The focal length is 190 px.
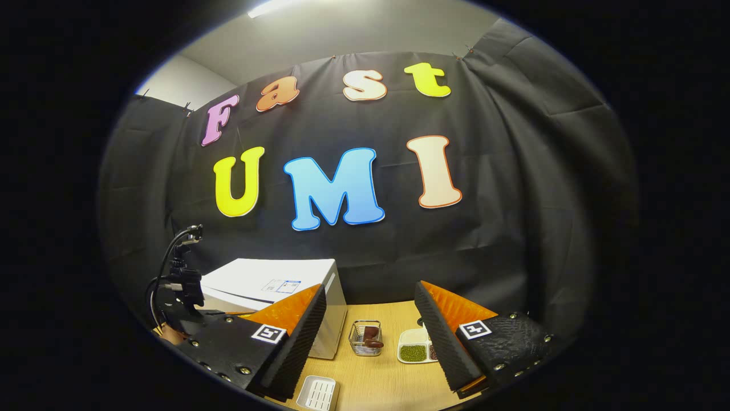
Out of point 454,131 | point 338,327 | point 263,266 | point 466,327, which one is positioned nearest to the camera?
point 466,327

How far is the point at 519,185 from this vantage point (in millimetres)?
521

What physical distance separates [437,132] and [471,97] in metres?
0.32

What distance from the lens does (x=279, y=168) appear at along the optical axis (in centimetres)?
61.7

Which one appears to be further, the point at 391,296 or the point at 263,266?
the point at 391,296

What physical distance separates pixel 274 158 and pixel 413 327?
81.4 centimetres

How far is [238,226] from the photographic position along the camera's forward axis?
0.62 m

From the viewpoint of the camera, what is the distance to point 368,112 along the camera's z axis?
61.0cm

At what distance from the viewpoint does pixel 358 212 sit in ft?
2.04

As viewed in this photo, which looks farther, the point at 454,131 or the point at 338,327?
the point at 454,131

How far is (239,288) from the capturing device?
0.32 metres

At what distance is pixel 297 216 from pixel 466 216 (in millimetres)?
610

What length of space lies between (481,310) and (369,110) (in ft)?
2.40

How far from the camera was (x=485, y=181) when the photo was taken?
574 mm

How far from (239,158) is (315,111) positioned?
0.39 metres

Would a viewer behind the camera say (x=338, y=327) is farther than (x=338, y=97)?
No

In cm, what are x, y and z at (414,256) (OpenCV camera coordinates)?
(16.7, 18.9, 60.9)

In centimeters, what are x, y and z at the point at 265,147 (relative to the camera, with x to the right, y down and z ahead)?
(-40.7, -28.0, 61.2)

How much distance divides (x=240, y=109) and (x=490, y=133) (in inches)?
45.36

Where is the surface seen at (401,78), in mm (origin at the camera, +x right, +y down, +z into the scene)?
(156, -663, 603)

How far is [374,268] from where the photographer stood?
0.61 m

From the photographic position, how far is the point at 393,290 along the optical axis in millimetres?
609

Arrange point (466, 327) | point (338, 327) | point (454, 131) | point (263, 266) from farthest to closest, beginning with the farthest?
point (454, 131), point (263, 266), point (338, 327), point (466, 327)
